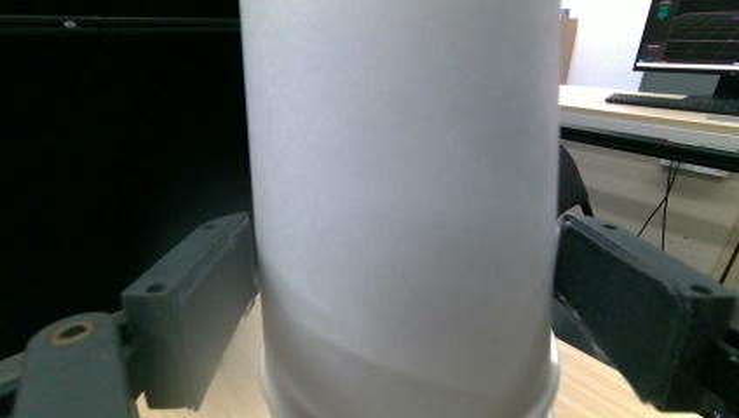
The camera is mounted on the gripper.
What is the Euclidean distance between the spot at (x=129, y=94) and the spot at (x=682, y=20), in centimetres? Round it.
187 cm

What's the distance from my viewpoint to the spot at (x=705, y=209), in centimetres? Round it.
122 cm

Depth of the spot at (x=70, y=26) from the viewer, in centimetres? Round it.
89 cm

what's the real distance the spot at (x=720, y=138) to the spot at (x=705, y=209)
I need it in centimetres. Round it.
24 cm

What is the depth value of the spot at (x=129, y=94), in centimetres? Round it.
104 cm

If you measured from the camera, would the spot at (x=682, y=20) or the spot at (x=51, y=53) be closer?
The spot at (x=51, y=53)

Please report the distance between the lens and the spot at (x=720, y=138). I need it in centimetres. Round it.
112 cm

